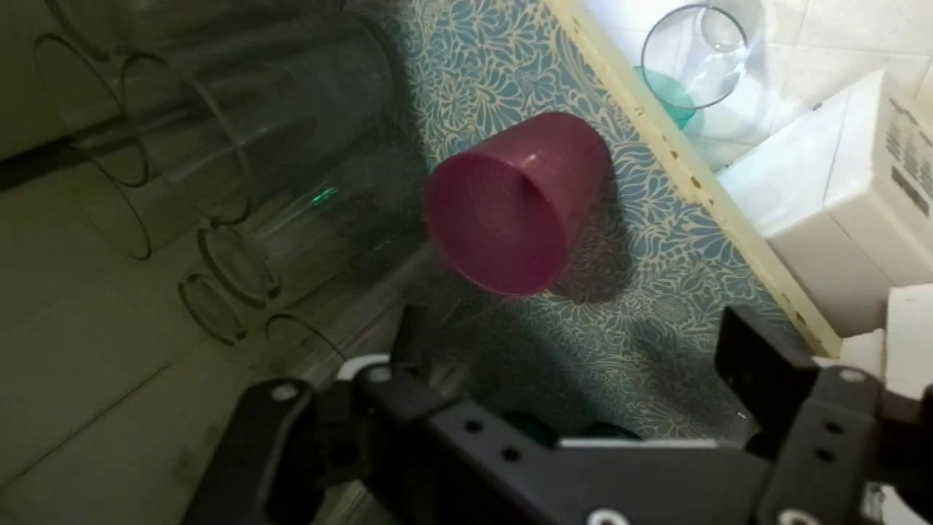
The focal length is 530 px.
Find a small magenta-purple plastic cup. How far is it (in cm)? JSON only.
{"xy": [583, 157], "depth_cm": 26.3}
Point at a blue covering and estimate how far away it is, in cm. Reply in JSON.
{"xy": [481, 58], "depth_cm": 30.2}
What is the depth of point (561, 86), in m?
0.287
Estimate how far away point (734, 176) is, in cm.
55.7
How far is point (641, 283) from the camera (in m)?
0.331
